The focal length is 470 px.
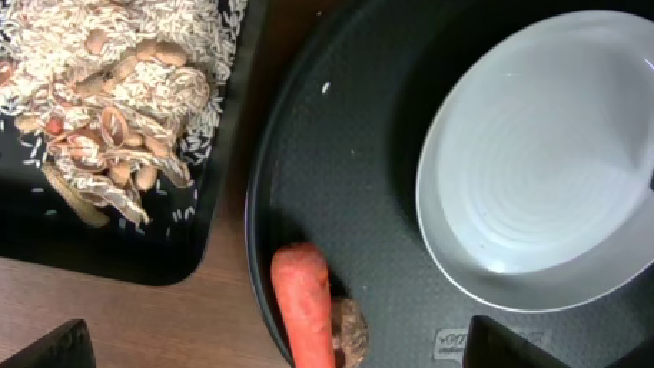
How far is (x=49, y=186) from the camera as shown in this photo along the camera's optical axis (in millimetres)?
252

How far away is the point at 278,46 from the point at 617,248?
0.268 metres

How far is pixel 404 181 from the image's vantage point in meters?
0.294

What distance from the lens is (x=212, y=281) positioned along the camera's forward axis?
0.960ft

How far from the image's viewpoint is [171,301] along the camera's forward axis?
292 mm

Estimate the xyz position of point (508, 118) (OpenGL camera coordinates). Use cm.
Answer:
(10.6, 3.9, -28.3)

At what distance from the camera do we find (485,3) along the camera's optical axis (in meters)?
0.269

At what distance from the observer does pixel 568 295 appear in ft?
1.128

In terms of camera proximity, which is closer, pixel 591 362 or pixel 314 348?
pixel 314 348

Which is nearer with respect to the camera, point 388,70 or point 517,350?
point 517,350

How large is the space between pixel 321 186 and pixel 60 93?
15.3 centimetres

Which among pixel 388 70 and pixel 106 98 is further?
pixel 388 70

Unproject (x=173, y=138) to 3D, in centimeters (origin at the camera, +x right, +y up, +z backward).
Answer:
(-8.6, 2.6, -25.2)

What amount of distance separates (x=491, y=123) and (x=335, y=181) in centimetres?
9.7

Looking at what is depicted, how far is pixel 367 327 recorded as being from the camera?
32.0 cm

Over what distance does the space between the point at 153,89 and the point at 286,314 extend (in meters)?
0.146

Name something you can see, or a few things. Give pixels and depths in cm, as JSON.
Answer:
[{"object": "food scraps", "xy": [96, 78], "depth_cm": 22.5}, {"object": "carrot", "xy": [308, 335], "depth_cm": 27.0}, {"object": "brown scrap", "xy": [352, 337], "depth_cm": 28.6}]

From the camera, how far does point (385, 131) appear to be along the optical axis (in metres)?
0.281
